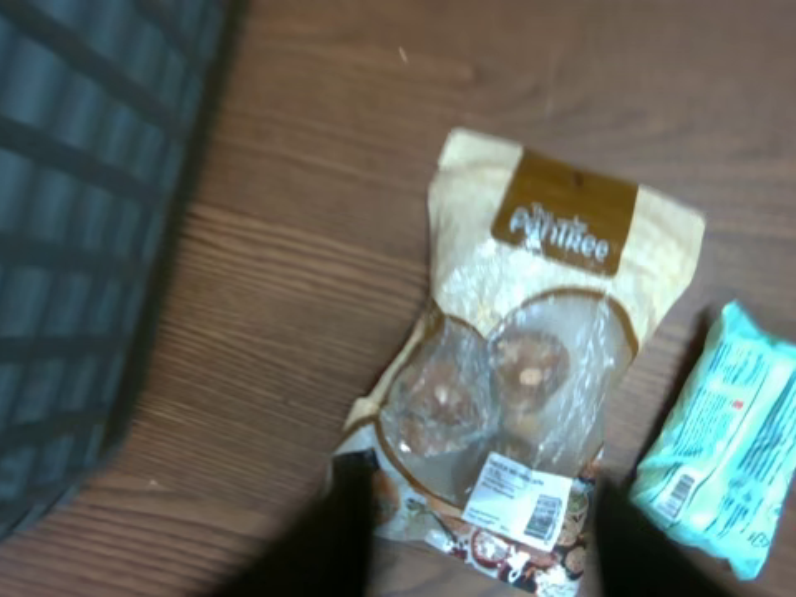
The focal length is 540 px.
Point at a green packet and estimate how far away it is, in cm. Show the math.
Location: (766, 388)
Endpoints: (685, 544), (792, 343)
Size in pixels = √((792 − 685)² + (544 − 343)²) = 228 px
True size ≈ 12.0 cm
Distance from the camera = focal length × true size ÷ size in pixels = 540 × 12.0 ÷ 228 = 28.4 cm
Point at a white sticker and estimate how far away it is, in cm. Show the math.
Location: (516, 506)
Endpoints: (477, 485), (562, 517)
Size in pixels = √((562 − 477)² + (517 − 485)²) = 91 px
True size ≈ 4.6 cm
Distance from the camera = focal length × true size ÷ size in pixels = 540 × 4.6 ÷ 91 = 27.3 cm
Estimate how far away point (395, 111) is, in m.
0.32
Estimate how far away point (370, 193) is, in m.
0.32
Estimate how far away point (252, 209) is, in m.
0.32
